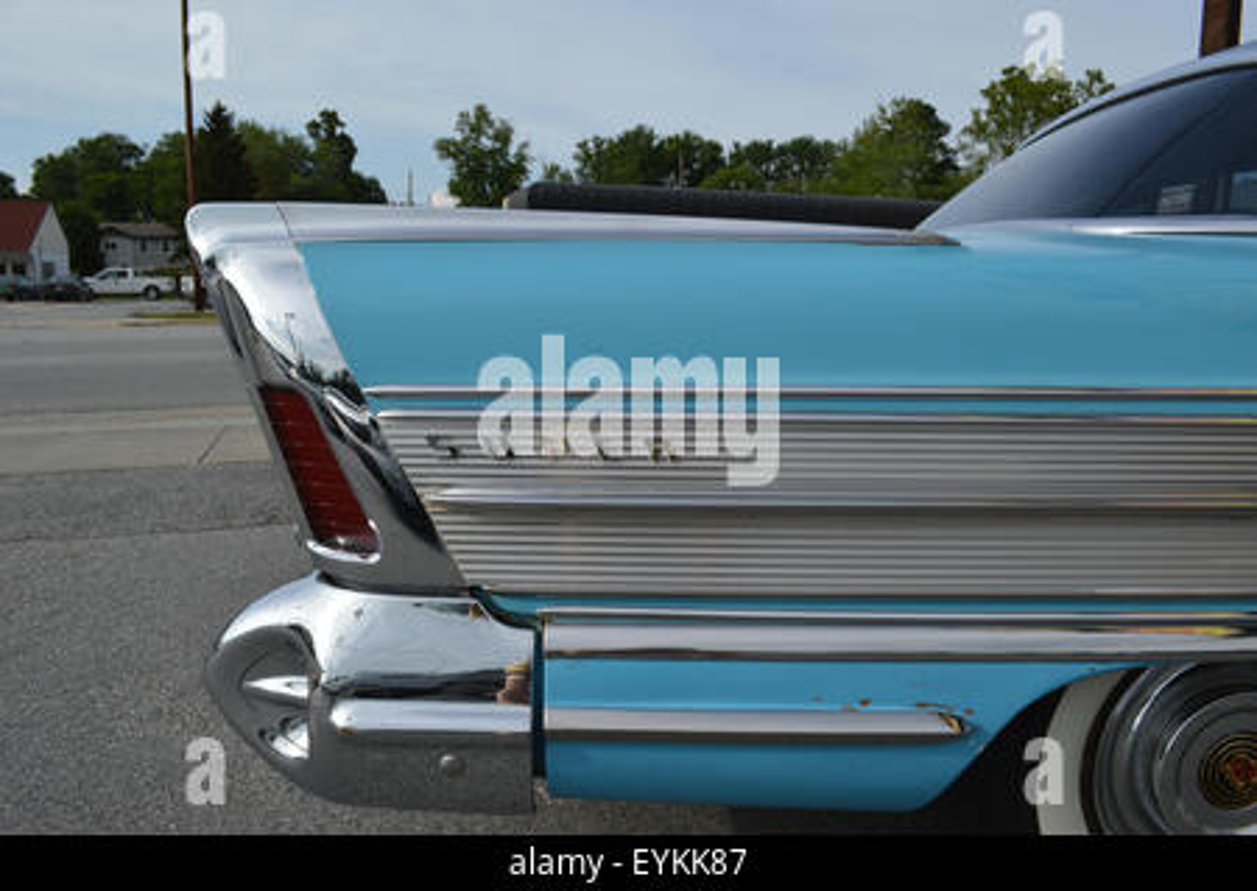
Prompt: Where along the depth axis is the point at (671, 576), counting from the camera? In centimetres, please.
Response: 161.7

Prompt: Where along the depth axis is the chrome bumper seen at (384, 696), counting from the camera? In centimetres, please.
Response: 160.3

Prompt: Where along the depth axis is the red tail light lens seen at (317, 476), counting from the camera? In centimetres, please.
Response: 165.2

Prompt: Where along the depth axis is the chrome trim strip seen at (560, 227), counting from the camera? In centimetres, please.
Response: 171.0

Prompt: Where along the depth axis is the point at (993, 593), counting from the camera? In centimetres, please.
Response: 161.7

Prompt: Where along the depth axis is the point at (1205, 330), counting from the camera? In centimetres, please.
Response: 157.5

